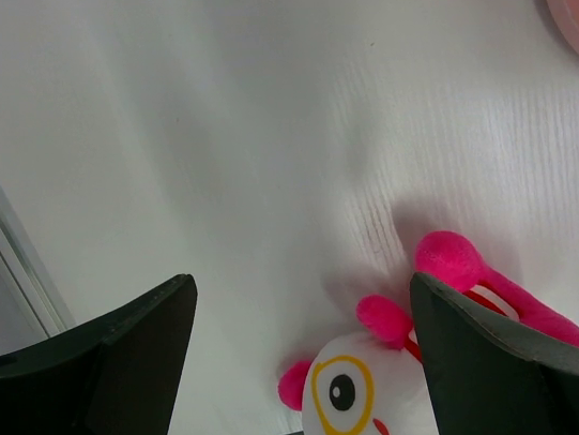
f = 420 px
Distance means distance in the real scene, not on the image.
Can you estimate how far point (285, 219) is from point (498, 350)? No need to be exact. Tell me briefly. Answer: About 21 centimeters, straight-line.
How far is point (80, 279) to point (299, 298)? No need to be exact. Tell me briefly. Answer: Around 16 centimeters.
Camera-wise, point (317, 428) or point (80, 279), which is closer? Answer in a sentence. Answer: I'd say point (317, 428).
What's the distance between point (412, 393) and point (353, 209)? No need to be exact. Tell me briefly. Answer: Roughly 12 centimeters in a straight line.
Order point (412, 393) and point (498, 350) by distance to the camera: which is closest? Answer in a sentence. Answer: Point (498, 350) is nearer.
Is point (285, 219) in excess of 18 centimeters from the lens? True or false? Answer: true
Say the depth of point (353, 209). No need to be exact. Answer in a sentence. Answer: I'd estimate 28 centimeters.
Let me know the depth of point (299, 298). No need to be exact. Tell me briefly. Answer: 30 centimeters from the camera.
